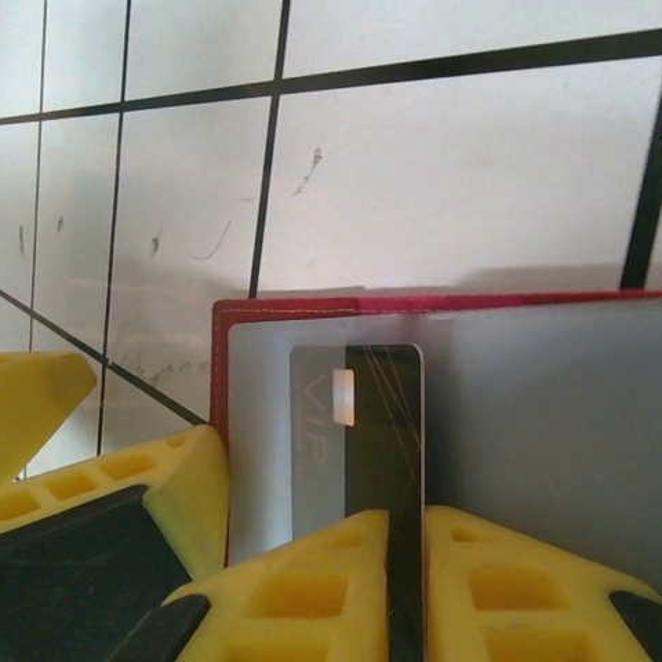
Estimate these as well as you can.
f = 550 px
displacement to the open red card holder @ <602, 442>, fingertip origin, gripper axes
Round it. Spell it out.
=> right three centimetres, up two centimetres and back zero centimetres
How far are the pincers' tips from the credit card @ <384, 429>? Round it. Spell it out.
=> two centimetres
